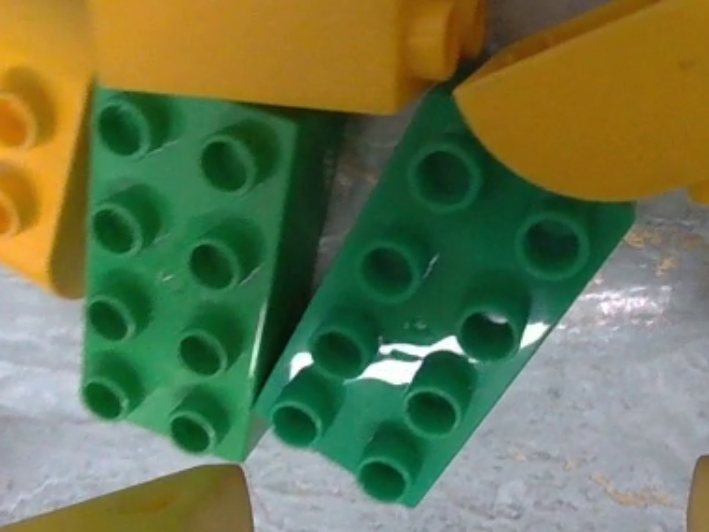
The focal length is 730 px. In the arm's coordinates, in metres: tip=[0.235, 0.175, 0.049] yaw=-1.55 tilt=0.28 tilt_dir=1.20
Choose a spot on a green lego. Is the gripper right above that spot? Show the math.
Green lego: at (463, 262)
Going straight down, the gripper lands at: (500, 418)
Offset right in the image: about -0.004 m
Offset up in the image: about 0.025 m
Image right, in the arm's axes = (cos(yaw), sin(yaw)) = (cos(-1.55), sin(-1.55)) = (0.021, -1.000)
Image up, in the arm's axes = (-sin(yaw), cos(yaw)) = (1.000, 0.021)
Move = offset right * image right + offset up * image up = -0.004 * (0.021, -1.000) + 0.025 * (1.000, 0.021) = (0.025, 0.005) m
Goal = tip + move = (0.235, 0.175) + (0.025, 0.005) = (0.260, 0.180) m
Distance to move = sqrt(0.025^2 + 0.005^2) = 0.025 m
Lined up (within 0.02 m)? 0.025 >= 0.02, so no
